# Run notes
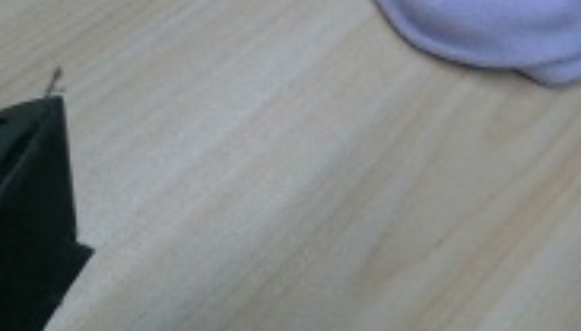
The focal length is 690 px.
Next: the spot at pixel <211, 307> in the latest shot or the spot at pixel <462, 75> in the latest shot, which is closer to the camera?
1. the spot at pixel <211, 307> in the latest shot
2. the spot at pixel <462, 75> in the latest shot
1.
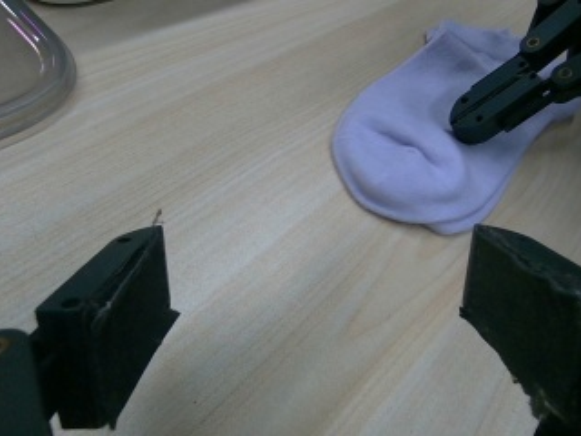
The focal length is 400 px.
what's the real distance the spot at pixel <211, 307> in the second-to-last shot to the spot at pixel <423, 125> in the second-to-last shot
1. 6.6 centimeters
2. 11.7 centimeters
1.
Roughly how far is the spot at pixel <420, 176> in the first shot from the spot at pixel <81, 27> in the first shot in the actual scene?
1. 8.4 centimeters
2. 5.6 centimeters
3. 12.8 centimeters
1.
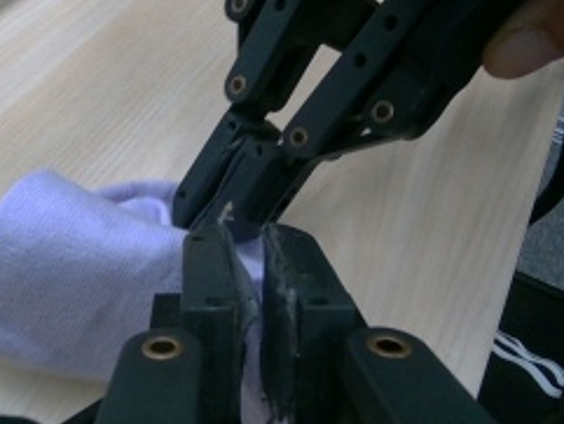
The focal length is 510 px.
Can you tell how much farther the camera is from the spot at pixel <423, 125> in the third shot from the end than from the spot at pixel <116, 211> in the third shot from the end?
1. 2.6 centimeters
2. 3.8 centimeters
1.
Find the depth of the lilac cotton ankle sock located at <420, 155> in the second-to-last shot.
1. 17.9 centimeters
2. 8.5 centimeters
1.
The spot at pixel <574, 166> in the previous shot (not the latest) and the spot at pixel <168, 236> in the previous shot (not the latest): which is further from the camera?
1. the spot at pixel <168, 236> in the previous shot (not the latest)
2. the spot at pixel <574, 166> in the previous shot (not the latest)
2.
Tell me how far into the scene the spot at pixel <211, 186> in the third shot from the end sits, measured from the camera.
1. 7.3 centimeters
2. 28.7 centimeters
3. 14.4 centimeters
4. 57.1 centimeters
3.
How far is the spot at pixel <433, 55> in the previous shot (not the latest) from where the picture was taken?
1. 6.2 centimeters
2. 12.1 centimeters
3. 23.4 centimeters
3.
